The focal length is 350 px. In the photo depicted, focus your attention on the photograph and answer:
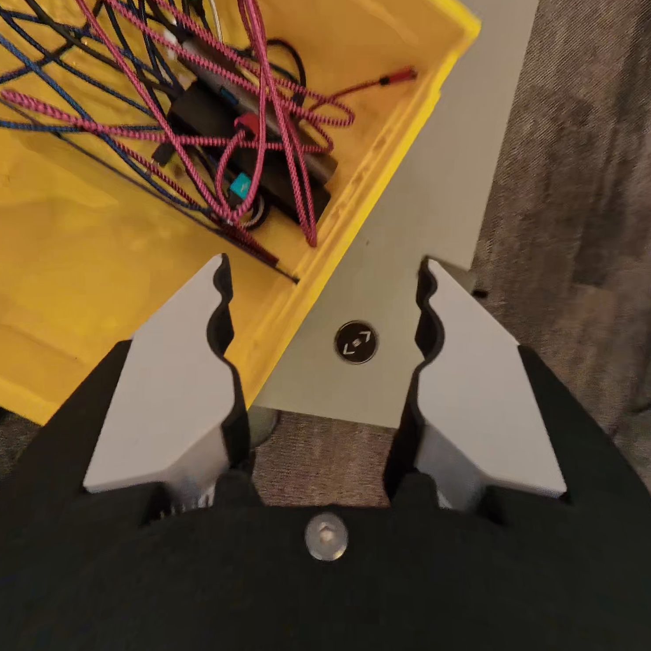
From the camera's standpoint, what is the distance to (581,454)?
6.7 cm

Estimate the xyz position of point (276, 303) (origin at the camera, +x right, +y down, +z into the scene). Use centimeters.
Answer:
(-2.9, -1.5, 20.9)

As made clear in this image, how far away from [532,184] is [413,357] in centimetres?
95.6

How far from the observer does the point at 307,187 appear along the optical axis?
0.667 ft

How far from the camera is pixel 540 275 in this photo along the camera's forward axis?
1.030m

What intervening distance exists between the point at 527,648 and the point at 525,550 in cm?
1.1

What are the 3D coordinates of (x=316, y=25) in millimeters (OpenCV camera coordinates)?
(-6, -178, 192)

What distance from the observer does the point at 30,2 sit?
0.492 ft

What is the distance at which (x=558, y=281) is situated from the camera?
104.3 cm

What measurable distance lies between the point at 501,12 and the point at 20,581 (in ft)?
1.202

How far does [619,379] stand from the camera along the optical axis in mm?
1144

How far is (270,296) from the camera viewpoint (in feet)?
0.814

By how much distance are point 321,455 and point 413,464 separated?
1.034 metres

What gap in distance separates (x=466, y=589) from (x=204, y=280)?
97 millimetres

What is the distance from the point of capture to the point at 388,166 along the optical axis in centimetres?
15.5

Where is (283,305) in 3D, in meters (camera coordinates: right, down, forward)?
(-0.024, -0.013, 0.194)

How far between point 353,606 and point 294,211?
20.7cm

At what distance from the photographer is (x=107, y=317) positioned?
0.802 ft
